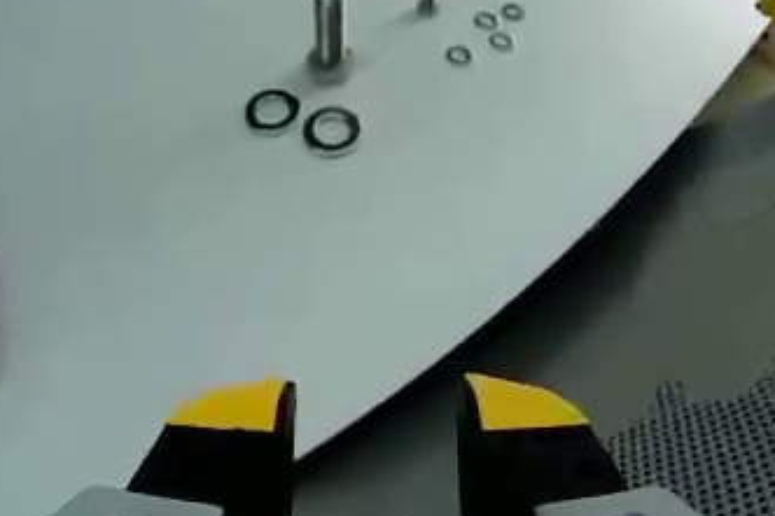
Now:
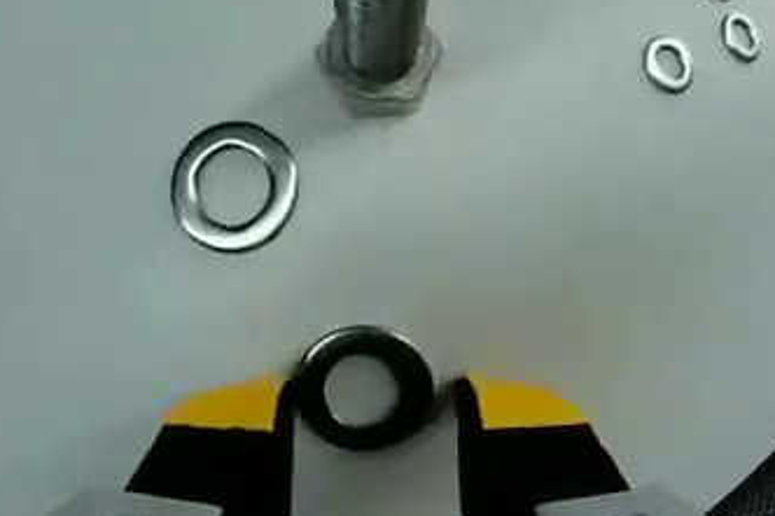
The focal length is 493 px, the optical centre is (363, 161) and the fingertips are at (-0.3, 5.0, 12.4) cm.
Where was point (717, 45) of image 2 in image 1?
[489, 45]
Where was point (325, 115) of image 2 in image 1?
[307, 86]
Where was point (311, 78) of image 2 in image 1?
[301, 74]
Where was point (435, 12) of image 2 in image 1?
[351, 48]
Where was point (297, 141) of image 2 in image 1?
[298, 95]
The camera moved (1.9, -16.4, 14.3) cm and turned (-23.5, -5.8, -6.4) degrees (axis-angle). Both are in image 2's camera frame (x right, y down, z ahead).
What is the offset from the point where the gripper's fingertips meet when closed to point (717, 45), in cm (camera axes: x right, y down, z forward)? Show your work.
Match in image 1: (489, 45)
Lens distortion: significant, but it mostly cancels in the depth
Corrected for the turn = (489, 45) rotated by (23.5, 5.8, 6.4) degrees = (606, -193)
Shift in y = -193 - 45 = -238 px
Pixels from centre = -193 - 161 = -354 px
Depth = (focal length * move down - pixels from centre * move ahead) / shift = (493 * (-16.4) - (-354) * 14.3) / (-238) = (-8085.2 - (-5062.2)) / (-238) = -3023 / (-238) = 12.7 cm
Right of the camera: about 11.6 cm
Down from the camera: about -3.8 cm
From the fingertips = (right, down, depth) - fingertips = (11.6, -3.8, 12.7) - (-0.3, 5.0, 12.4) = (11.9, -8.8, 0.3) cm
Between the fingers? no
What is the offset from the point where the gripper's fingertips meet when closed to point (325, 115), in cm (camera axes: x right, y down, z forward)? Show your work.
Match in image 1: (307, 86)
Lens distortion: small
Corrected for the turn = (307, 86) rotated by (23.5, 5.8, 6.4) degrees = (375, -152)
Shift in y = -152 - 115 = -267 px
Pixels from centre = -152 - 161 = -313 px
Depth = (focal length * move down - pixels from centre * move ahead) / shift = (493 * (-16.4) - (-313) * 14.3) / (-267) = (-8085.2 - (-4475.9)) / (-267) = -3609.3 / (-267) = 13.5 cm
Right of the camera = (x - centre x) * depth / focal length = (325 - 363) * 13.5 / 493 = -1.0 cm
Down from the camera = (y - centre y) * depth / focal length = (115 - 161) * 13.5 / 493 = -1.3 cm
From the fingertips = (right, down, depth) - fingertips = (-1.0, -1.3, 13.5) - (-0.3, 5.0, 12.4) = (-0.7, -6.3, 1.1) cm
Between the fingers? no
